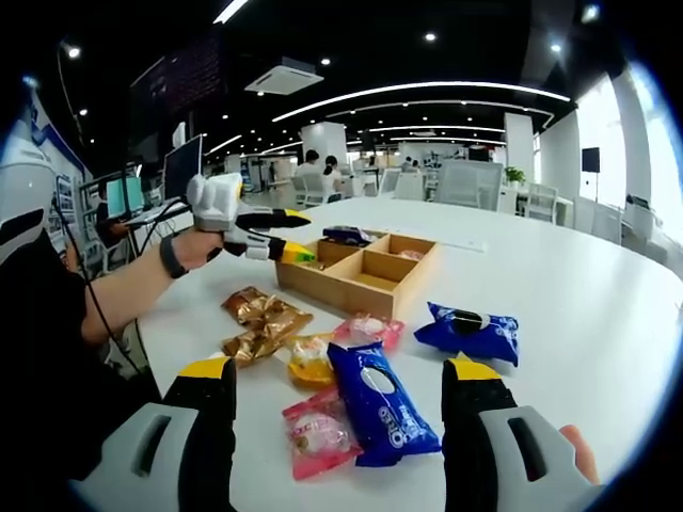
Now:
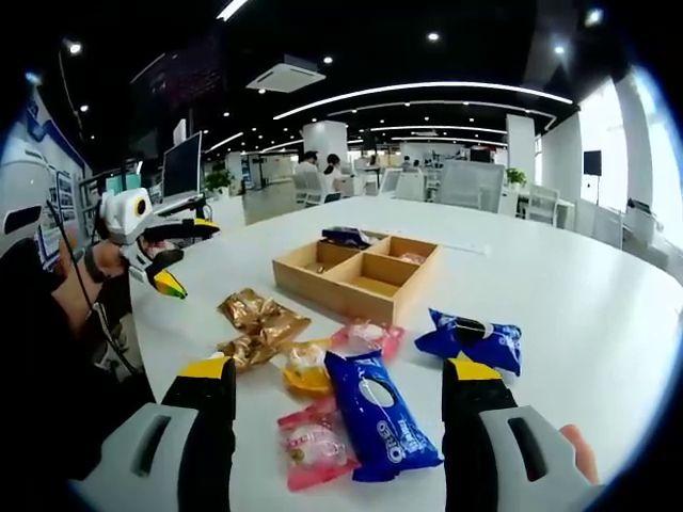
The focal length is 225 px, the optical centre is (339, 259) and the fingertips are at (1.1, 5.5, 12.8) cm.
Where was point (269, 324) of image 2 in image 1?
[272, 320]
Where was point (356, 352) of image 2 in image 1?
[358, 344]
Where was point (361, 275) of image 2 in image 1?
[361, 272]
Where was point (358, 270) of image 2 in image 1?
[358, 267]
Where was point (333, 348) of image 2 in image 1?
[335, 340]
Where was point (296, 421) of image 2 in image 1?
[300, 411]
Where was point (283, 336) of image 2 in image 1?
[286, 331]
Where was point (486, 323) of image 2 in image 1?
[483, 315]
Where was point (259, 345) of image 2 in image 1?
[263, 339]
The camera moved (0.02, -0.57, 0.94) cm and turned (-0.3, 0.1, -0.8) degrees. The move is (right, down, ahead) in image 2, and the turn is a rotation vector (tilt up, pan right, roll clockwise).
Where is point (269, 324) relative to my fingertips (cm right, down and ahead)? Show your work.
Same point in image 1: (272, 320)
Lens distortion: small
Without the rotation = (272, 320) rotated by (0.3, -0.1, 0.8) degrees = (271, 318)
Disparity in y = 318 − 324 = -6 px, too small to triangulate
Depth by eye ≈ 24.3 cm
Right of the camera ≈ -8.1 cm
Down from the camera ≈ 7.5 cm
From the fingertips = (right, down, depth) − fingertips = (-8.1, 7.5, 24.3) − (1.1, 5.5, 12.8) = (-9.2, 2.0, 11.5) cm
Between the fingers? no
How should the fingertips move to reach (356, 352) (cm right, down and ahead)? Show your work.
Same point in image 1: (358, 344)
Lens distortion: small
Without the rotation = (358, 344) rotated by (0.3, -0.1, 0.8) degrees = (356, 343)
Disparity in y = 343 − 352 = -9 px, too small to triangulate
Depth by eye ≈ 20.9 cm
Right of the camera ≈ 1.7 cm
Down from the camera ≈ 9.2 cm
From the fingertips = (right, down, depth) − fingertips = (1.7, 9.2, 20.9) − (1.1, 5.5, 12.8) = (0.6, 3.7, 8.1) cm
Between the fingers? no
